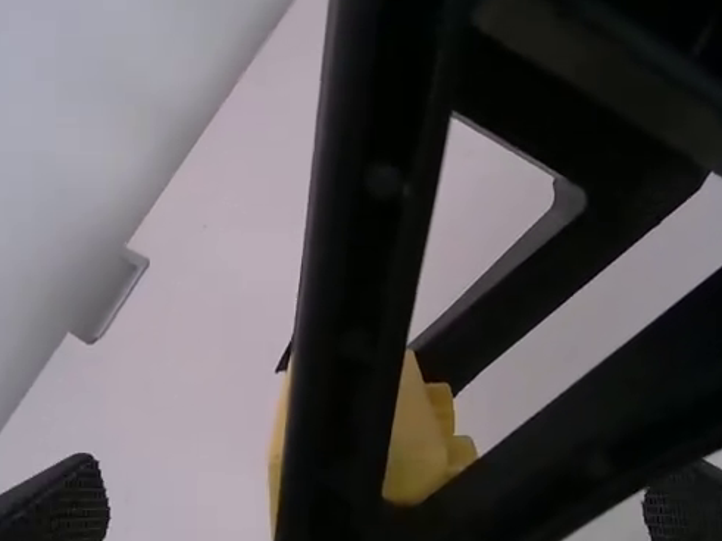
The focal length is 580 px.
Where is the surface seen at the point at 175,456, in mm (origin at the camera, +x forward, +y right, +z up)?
(309, -100, -100)

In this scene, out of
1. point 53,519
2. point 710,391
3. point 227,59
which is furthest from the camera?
point 227,59

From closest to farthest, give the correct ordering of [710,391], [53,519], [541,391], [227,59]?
[710,391] → [53,519] → [541,391] → [227,59]

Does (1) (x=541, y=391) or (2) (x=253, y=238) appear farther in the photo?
(2) (x=253, y=238)

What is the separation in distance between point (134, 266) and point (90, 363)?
0.070m

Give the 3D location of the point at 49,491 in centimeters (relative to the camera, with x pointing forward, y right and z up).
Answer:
(8.0, -4.3, -3.1)

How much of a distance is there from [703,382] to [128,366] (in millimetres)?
350

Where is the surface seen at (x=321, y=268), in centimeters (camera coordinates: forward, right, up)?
(4.4, -0.3, 0.0)

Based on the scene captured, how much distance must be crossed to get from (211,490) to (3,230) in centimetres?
21.0

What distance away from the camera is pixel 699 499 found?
0.258ft

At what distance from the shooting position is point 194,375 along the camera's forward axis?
0.328 m

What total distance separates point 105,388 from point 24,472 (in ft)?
0.224

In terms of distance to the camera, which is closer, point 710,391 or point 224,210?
point 710,391

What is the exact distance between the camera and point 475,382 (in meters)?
0.264

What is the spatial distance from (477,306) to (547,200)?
21.4 cm

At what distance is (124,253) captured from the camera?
402 mm

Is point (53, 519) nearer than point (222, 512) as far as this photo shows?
Yes

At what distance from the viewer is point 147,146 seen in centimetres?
41.7

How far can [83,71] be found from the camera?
366 millimetres

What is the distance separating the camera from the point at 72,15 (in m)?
0.351

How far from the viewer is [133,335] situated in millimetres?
362

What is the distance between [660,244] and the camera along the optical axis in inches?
10.22

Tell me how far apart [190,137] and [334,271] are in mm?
432
